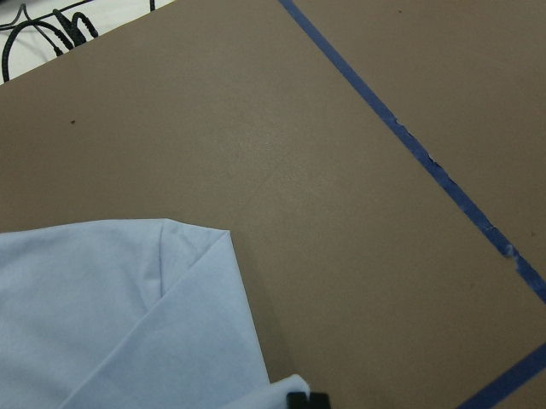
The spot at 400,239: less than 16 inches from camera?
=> yes
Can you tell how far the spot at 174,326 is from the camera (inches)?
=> 9.6 inches
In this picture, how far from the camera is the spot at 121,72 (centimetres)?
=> 34.5 centimetres
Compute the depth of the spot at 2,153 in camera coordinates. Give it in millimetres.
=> 320 millimetres
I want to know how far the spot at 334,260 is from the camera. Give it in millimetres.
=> 261 millimetres
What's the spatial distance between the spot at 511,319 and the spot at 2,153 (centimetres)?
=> 39.0 centimetres
